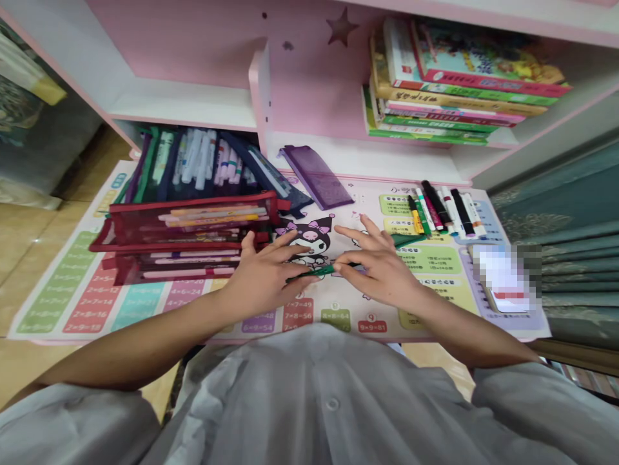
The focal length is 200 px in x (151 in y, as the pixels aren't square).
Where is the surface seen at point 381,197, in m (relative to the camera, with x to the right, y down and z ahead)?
(0.157, -0.101, 0.440)

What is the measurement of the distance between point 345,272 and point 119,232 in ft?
1.005

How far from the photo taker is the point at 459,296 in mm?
362

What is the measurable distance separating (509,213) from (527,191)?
0.705ft

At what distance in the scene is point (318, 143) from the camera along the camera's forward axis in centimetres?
49.2

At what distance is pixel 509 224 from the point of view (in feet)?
3.159

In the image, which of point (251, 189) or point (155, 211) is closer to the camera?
point (155, 211)

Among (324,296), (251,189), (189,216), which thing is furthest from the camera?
(251,189)

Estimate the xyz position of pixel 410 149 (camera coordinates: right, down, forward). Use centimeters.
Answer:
(26.4, -28.7, 52.6)

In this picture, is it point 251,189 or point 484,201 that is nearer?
point 251,189

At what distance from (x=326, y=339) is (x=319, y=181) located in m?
0.377

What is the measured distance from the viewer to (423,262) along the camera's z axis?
382mm

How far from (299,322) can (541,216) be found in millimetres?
1180

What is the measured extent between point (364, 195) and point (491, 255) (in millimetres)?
290

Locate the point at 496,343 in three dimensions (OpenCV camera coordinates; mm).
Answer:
(227, 178, 245)

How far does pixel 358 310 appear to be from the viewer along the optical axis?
0.326 meters

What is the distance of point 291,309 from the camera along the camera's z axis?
0.314m

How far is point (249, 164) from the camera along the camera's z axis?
365 mm

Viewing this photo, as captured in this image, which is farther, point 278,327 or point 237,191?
point 237,191

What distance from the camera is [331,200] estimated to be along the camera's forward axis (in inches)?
16.27

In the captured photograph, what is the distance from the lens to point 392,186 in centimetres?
45.9

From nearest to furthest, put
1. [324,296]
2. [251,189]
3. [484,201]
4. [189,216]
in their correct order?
[189,216] < [324,296] < [251,189] < [484,201]

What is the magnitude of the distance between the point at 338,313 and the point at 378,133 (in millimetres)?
398
